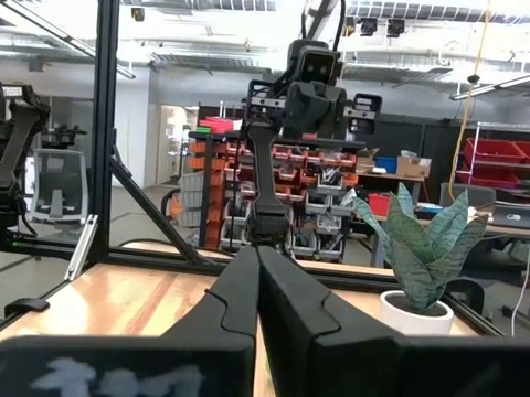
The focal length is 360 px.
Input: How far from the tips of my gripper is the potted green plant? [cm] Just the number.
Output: 43.4
